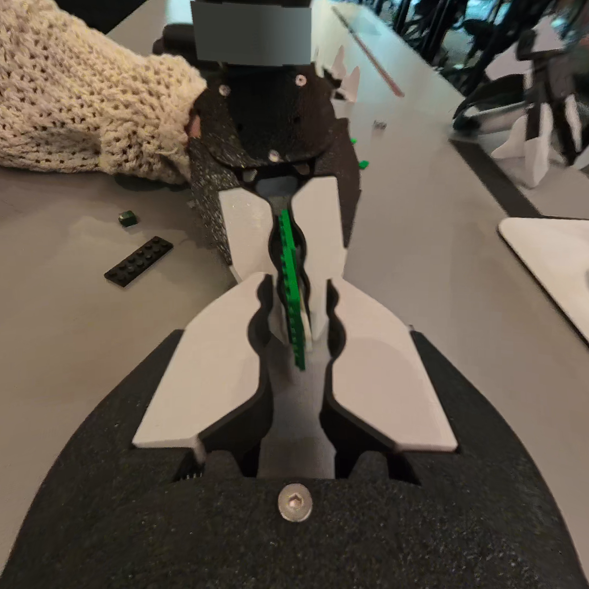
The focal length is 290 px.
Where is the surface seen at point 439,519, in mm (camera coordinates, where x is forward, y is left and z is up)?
(46, -23, -37)

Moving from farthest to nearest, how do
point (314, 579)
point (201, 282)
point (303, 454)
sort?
point (201, 282)
point (303, 454)
point (314, 579)

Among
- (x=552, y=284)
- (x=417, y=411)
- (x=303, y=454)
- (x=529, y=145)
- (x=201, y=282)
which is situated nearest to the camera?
(x=417, y=411)

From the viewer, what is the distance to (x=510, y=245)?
0.938 ft

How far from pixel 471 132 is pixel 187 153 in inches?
17.42

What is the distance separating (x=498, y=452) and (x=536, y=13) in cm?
389.1

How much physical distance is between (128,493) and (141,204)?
0.25 meters

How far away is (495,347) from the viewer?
0.680 feet

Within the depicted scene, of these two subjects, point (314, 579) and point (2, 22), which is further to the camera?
point (2, 22)

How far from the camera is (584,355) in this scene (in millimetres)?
213

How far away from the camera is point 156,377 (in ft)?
0.25

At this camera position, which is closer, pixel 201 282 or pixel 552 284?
pixel 201 282

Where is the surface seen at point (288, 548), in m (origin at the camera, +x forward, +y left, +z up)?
(0.043, 0.001, -0.038)

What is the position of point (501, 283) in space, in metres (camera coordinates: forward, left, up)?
(0.250, -0.178, 0.009)

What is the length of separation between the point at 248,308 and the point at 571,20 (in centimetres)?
402.8

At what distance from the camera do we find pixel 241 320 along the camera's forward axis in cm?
9.7

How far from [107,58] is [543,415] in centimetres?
40.8

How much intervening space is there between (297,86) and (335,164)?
45 millimetres

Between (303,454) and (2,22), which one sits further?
(2,22)

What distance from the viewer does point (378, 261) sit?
248mm

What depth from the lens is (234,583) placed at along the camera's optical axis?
40 millimetres

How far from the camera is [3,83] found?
233 mm

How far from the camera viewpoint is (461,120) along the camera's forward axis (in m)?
0.43
